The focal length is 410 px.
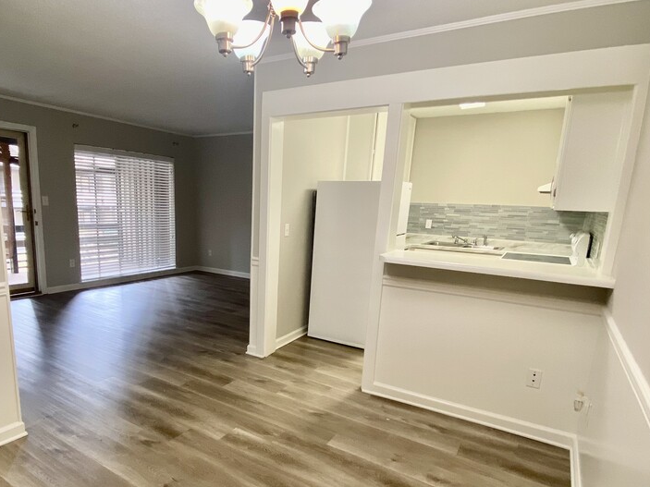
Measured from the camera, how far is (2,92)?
4.52 m

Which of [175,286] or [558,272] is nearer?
[558,272]

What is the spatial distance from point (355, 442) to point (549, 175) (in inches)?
121

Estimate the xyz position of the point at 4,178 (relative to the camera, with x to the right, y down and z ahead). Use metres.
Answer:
(-4.18, -0.84, 4.82)

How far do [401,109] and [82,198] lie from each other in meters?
4.99

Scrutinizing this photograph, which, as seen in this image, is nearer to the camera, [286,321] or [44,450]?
[44,450]

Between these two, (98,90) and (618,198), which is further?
(98,90)

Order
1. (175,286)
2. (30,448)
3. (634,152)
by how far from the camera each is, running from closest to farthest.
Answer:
(30,448)
(634,152)
(175,286)

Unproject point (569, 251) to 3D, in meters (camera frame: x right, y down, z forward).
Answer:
(2.07, 0.11, 3.99)

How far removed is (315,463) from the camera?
2.10m

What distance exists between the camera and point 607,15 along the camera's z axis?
8.08 feet

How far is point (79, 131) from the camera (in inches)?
218

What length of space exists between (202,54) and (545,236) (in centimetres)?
333

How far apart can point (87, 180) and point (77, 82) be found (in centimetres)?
223

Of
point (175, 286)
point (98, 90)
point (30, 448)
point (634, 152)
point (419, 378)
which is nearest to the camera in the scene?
point (30, 448)

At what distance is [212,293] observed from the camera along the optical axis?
587 cm

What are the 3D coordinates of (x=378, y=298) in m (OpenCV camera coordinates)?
(0.35, 0.41, 2.97)

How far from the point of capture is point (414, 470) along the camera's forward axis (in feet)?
7.01

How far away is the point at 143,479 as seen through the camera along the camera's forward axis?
1.81m

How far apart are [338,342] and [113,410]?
220 cm

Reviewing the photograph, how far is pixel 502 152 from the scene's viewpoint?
432 cm

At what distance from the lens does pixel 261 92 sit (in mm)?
3284

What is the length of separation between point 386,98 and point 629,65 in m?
1.19
